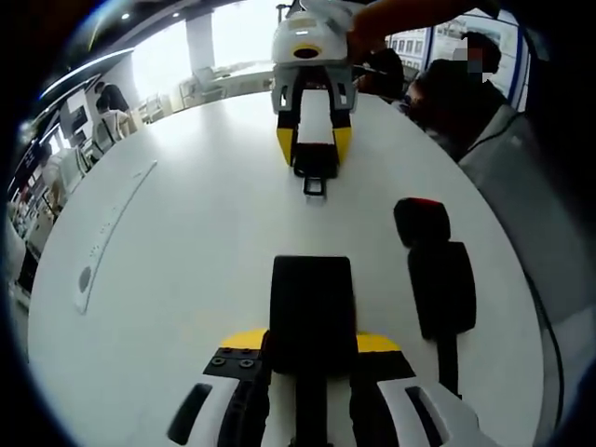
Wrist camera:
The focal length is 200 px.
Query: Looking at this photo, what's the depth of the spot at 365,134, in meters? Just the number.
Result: 0.318
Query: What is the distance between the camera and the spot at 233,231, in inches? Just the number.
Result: 7.4
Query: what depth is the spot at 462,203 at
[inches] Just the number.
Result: 8.6
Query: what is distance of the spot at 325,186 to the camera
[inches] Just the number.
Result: 8.7
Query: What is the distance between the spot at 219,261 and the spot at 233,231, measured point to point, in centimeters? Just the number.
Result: 3.5
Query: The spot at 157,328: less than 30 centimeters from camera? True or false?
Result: true
